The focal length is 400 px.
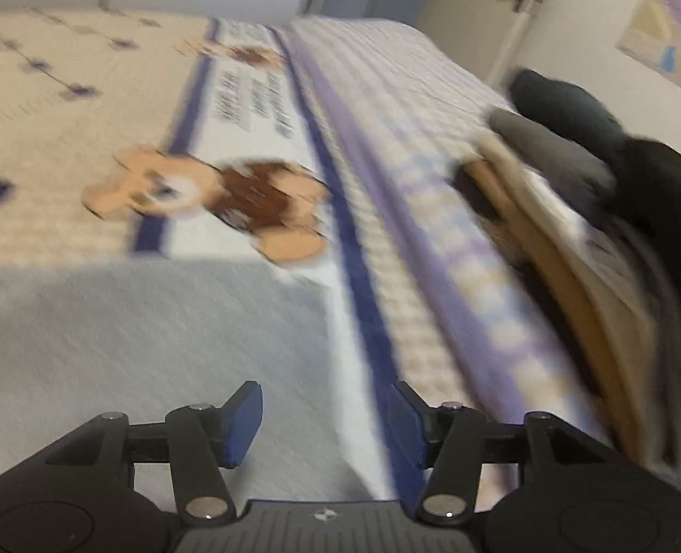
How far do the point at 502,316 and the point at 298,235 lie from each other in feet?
0.617

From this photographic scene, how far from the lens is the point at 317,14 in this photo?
1.511 metres

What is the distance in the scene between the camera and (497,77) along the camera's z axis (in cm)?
163.3

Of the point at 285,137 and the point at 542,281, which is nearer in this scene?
the point at 542,281

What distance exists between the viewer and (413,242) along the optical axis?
0.369 meters

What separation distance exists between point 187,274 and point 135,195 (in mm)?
128

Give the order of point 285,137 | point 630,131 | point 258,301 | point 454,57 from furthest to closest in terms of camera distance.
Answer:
point 454,57 > point 630,131 > point 285,137 > point 258,301

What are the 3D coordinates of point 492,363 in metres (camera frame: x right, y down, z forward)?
(0.110, 0.062, 0.272)

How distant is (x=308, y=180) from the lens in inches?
17.02

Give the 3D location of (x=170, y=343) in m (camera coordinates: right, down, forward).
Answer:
(-0.106, 0.042, 0.234)

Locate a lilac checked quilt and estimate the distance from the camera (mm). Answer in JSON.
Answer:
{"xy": [412, 153], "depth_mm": 431}

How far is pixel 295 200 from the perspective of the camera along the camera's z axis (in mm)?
395

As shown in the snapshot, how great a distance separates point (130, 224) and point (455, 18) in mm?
2204

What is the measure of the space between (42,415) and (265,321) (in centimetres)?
15.7

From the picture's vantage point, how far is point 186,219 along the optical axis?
1.085 feet

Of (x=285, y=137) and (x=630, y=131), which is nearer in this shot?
(x=285, y=137)

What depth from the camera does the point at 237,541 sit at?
4.8 centimetres

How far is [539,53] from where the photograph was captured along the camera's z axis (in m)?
1.438
